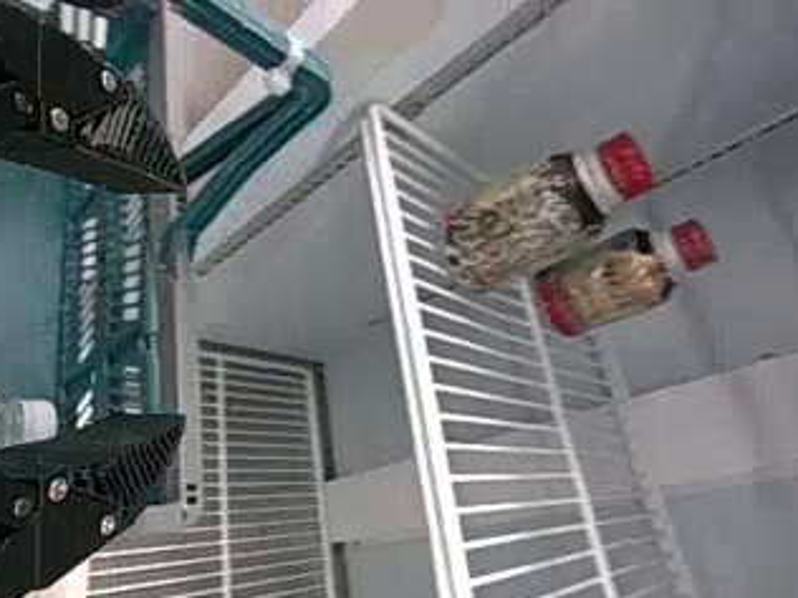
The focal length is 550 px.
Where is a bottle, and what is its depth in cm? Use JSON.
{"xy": [534, 215], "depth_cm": 33.1}
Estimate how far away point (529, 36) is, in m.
0.36
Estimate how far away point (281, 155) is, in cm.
44.0
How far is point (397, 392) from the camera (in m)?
0.78
